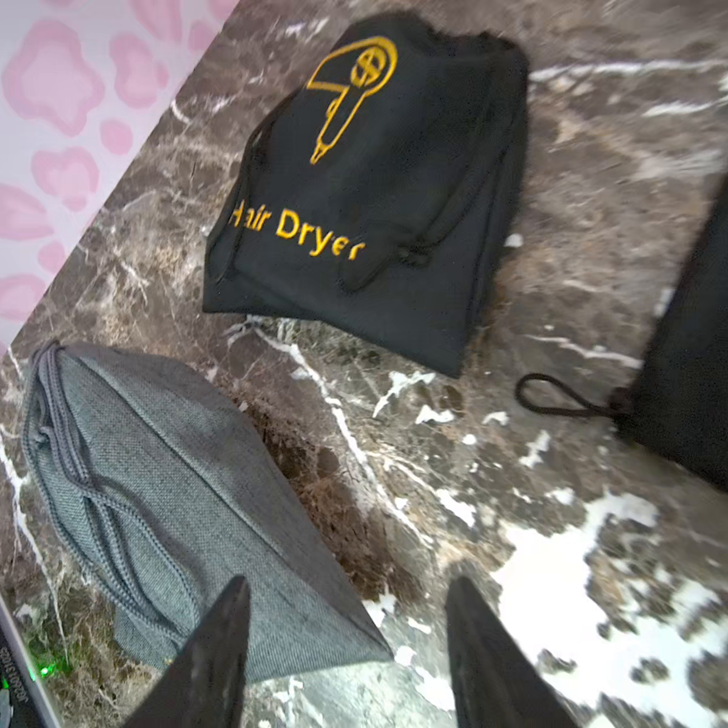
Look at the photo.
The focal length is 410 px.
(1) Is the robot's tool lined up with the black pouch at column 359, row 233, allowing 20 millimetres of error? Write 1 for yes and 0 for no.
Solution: 0
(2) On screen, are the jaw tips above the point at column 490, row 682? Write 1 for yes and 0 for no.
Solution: 1.
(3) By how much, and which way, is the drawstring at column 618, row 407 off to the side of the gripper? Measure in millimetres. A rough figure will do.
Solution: Measured left/right from the fingertips, the drawstring at column 618, row 407 sits 130 millimetres to the right.
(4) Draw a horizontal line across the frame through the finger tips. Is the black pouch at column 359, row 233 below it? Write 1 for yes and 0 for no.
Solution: 0.
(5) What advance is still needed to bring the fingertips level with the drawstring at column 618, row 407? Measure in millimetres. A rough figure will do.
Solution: In the gripper's forward direction, the gap from the tips to the drawstring at column 618, row 407 measures 106 millimetres.
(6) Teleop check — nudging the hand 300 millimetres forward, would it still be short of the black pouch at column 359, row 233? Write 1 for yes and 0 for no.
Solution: 0
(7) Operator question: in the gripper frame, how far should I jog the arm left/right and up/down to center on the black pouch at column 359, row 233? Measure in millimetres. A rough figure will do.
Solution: The alignment correction needed for the black pouch at column 359, row 233 in the gripper frame is 6 millimetres to the right and 49 millimetres up.
